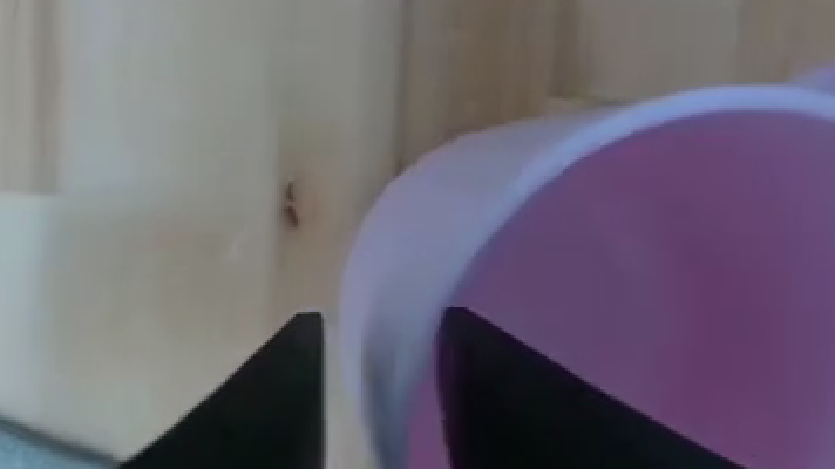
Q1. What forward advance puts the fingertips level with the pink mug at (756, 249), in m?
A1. 0.023 metres in the pointing direction.

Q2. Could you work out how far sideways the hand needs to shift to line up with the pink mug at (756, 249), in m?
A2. 0.067 metres right, roughly.

